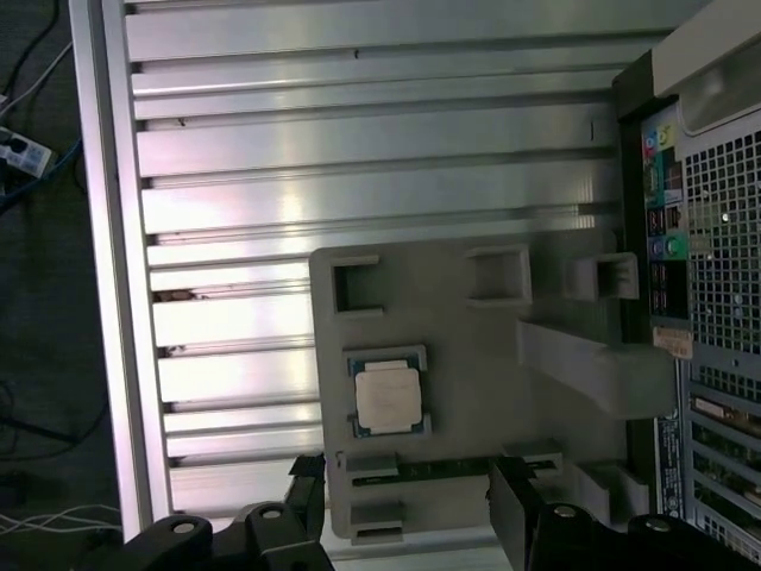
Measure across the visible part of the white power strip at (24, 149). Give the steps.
Actual size ≈ 7.4 cm
Edges: (16, 168), (29, 139)
Apparent size = √((29 - 16)² + (168 - 139)²) = 32 px
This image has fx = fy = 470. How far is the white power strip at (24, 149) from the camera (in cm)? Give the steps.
Depth = focal length · actual size / apparent size = 470 · 7.4 / 32 = 108.7 cm
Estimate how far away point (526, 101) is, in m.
0.33
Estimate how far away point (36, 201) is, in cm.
110.1
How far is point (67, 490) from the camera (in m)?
1.14
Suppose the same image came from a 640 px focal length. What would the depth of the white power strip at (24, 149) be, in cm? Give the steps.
Depth = focal length · actual size / apparent size = 640 · 7.4 / 32 = 148.0 cm
